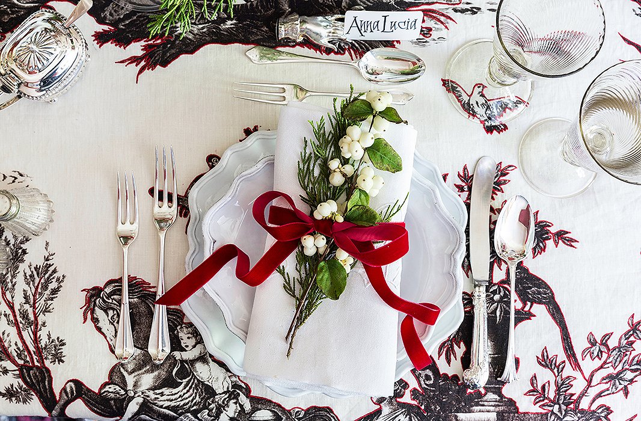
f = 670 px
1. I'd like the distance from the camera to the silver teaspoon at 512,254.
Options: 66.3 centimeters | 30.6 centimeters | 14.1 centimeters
66.3 centimeters
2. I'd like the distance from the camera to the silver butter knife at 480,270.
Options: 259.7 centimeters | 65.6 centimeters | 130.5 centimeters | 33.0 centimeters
65.6 centimeters
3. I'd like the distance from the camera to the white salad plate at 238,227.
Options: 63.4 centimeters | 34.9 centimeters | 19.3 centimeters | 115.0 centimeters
63.4 centimeters
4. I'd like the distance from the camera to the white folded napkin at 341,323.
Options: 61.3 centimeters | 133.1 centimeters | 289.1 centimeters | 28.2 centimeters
61.3 centimeters
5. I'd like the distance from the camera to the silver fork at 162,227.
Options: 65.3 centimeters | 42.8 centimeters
65.3 centimeters
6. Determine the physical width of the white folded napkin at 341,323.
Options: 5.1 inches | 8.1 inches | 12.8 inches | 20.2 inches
5.1 inches
